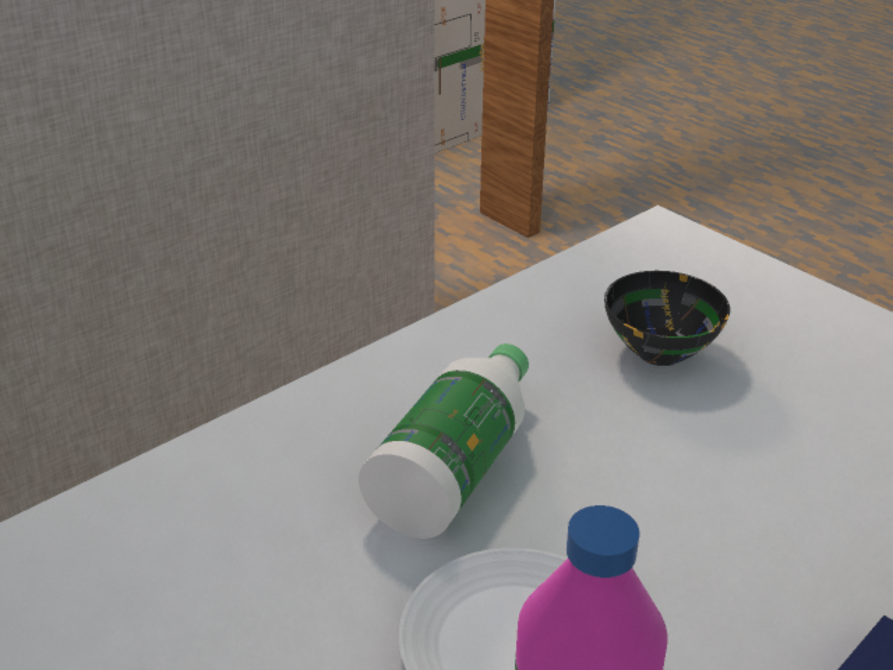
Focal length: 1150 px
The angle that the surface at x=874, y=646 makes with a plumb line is 90°.
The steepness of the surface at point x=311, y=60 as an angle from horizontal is 90°.
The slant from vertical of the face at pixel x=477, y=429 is 43°.
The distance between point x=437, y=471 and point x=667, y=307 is 12.5 inches.
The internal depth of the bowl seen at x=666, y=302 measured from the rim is 1.6 inches.
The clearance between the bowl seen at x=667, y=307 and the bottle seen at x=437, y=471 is 3.2 inches.
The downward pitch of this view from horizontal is 34°.
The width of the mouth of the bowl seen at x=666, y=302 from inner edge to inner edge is 3.7 inches.
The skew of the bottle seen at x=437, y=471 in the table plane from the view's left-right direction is 63°.
